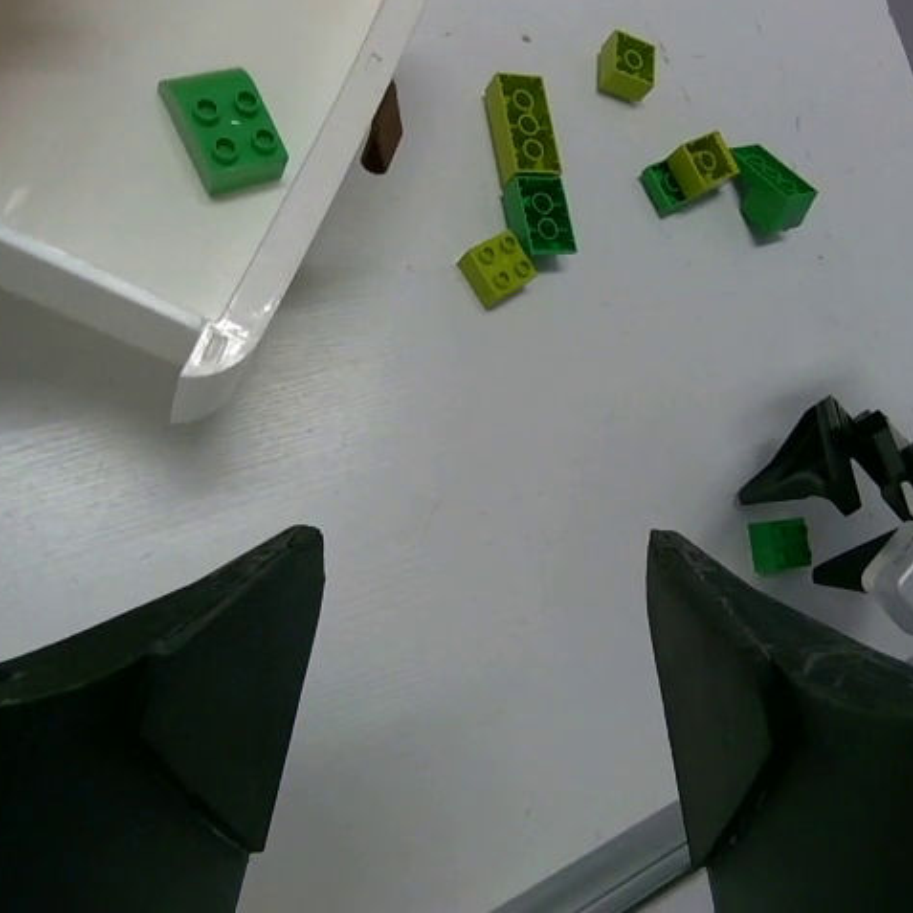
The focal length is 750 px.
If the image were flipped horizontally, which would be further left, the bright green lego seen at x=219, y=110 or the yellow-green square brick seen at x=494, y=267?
the yellow-green square brick
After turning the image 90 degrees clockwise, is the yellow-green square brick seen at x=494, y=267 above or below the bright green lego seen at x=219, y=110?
below
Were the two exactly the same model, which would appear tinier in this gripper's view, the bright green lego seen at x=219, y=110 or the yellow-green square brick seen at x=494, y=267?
the yellow-green square brick
